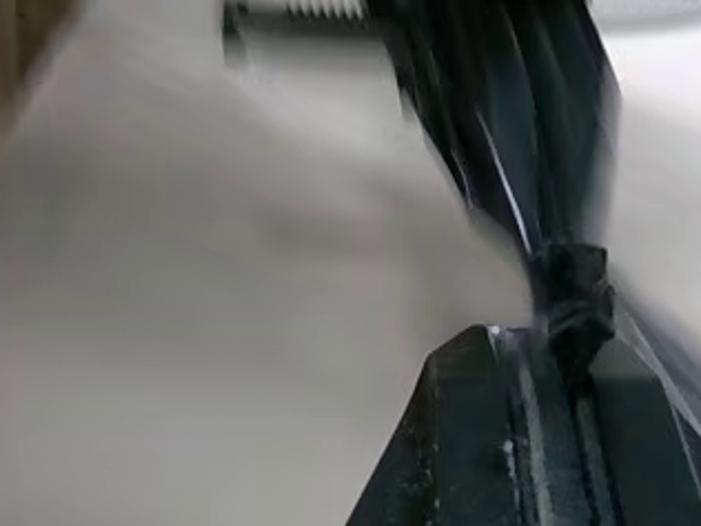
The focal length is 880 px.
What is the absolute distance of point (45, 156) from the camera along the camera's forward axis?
11.14 inches

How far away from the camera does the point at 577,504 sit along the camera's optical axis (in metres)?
0.063

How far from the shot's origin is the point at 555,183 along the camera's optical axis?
0.127 m

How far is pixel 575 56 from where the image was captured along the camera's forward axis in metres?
0.156

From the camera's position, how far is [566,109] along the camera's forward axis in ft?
0.472

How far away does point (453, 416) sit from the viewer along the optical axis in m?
0.072

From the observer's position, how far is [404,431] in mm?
74

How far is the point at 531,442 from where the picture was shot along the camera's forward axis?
0.068 metres

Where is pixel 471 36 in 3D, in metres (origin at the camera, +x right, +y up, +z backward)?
(0.023, 0.042, -0.162)

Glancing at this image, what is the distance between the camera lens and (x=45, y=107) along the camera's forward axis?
0.992 feet

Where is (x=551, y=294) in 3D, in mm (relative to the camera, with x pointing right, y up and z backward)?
(21, -3, -90)

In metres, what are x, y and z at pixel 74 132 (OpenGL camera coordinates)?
(-0.089, 0.043, -0.294)
